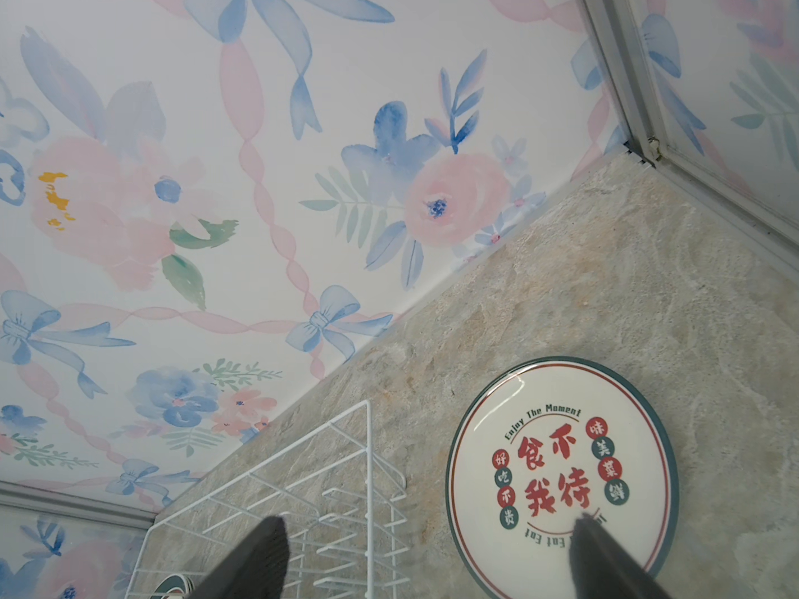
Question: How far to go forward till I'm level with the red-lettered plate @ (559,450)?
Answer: Along the gripper's pointing direction, the red-lettered plate @ (559,450) lies ahead of the fingertips by 190 millimeters.

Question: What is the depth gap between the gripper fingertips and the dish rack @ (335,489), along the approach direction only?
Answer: The along-axis distance from the fingertips to the dish rack works out to 286 millimeters.

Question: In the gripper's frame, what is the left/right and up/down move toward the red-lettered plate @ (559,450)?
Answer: In the gripper's frame, pointing the fingers straight at the red-lettered plate @ (559,450) calls for a shift of 120 millimeters right and 159 millimeters down.

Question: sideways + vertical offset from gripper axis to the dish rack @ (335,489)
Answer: In the gripper's own frame, pointing the fingers straight at the dish rack @ (335,489) calls for a shift of 116 millimeters left and 314 millimeters down.

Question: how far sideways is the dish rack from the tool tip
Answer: The left-right offset of the dish rack with respect to the end effector is 116 millimeters left.

